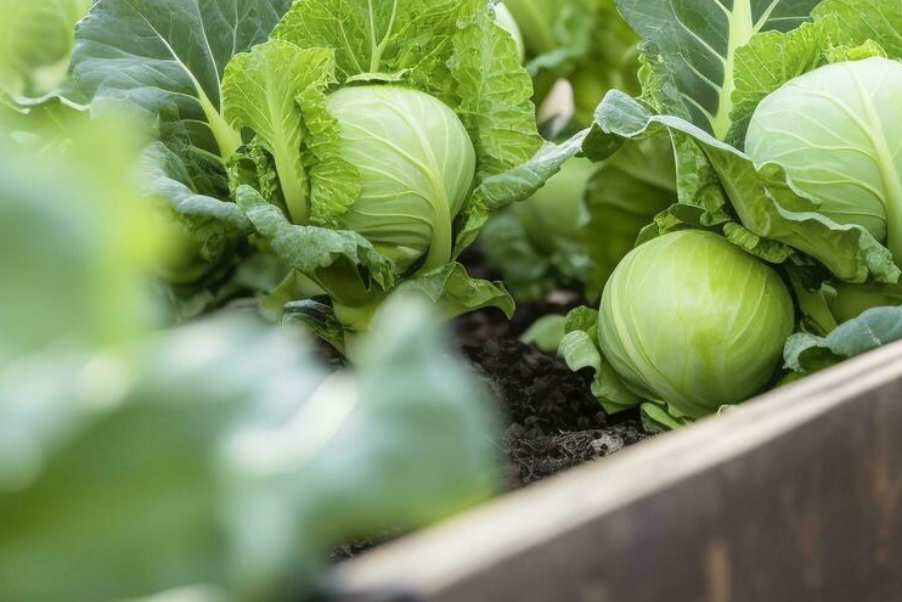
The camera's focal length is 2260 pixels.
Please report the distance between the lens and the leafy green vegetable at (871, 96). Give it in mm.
1467 millimeters
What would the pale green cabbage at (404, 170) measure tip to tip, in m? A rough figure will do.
0.13 meters
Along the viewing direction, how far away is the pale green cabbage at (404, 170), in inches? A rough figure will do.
59 inches
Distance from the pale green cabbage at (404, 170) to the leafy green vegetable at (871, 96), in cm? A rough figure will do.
31 centimeters
